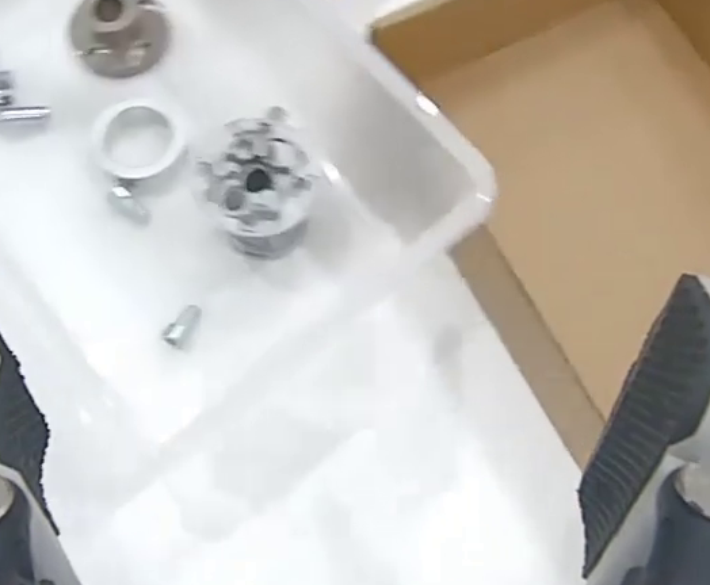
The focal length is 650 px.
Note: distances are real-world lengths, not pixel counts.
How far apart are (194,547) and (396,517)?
9.2cm

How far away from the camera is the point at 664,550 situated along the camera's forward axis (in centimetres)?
7.2

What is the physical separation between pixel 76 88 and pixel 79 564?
240 millimetres

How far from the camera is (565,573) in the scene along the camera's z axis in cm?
30.7

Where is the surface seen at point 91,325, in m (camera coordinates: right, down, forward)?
(-0.130, 0.017, 0.321)

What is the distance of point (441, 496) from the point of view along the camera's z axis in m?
0.312

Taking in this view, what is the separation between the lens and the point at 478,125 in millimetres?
351

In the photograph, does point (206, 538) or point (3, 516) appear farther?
point (206, 538)

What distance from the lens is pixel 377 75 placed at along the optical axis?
254 millimetres

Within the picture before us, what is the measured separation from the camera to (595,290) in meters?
0.334

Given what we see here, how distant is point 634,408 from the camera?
0.096m

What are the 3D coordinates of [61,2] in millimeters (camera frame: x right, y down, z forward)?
(-171, -167, 360)

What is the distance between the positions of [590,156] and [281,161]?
172 millimetres

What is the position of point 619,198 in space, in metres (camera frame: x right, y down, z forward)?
(0.142, -0.050, 0.346)

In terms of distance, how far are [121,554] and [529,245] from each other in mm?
242

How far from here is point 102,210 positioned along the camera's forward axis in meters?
0.335

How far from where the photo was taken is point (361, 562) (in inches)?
11.97

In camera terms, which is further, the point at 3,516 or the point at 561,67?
the point at 561,67

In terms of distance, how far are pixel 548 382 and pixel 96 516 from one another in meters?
0.213

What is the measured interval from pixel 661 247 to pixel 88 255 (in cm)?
29.8
